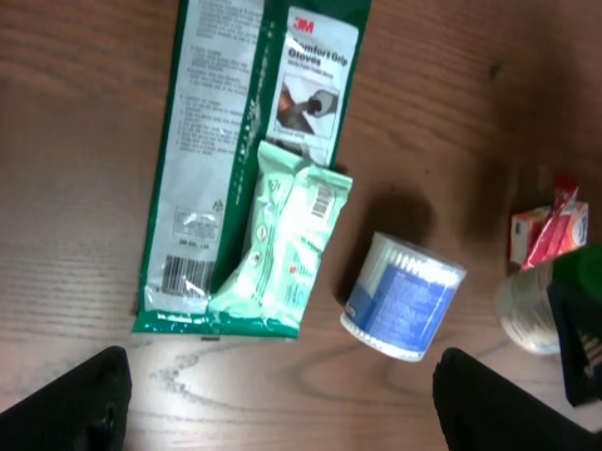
> left or right to line up w/ the green-lidded jar?
A) right B) left
A
> How far does the camera sit from the green-lidded jar?
A) 278 mm B) 475 mm
A
